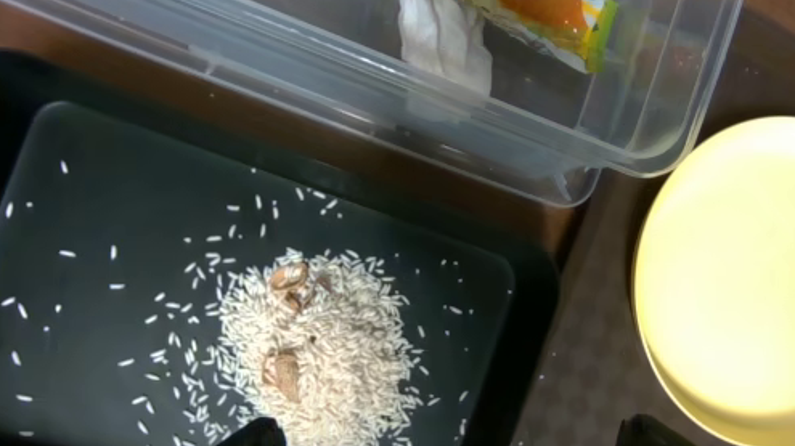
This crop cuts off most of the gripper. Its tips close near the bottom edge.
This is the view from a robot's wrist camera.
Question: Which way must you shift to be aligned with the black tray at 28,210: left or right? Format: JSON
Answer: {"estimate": "left"}

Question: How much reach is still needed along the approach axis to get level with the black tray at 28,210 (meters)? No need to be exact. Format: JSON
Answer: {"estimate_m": 0.16}

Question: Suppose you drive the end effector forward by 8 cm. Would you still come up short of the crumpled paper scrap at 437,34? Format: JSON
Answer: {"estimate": true}

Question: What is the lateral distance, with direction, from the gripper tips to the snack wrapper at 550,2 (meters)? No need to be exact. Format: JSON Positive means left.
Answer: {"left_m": -0.05}

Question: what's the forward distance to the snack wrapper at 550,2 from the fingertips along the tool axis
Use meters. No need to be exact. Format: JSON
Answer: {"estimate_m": 0.22}

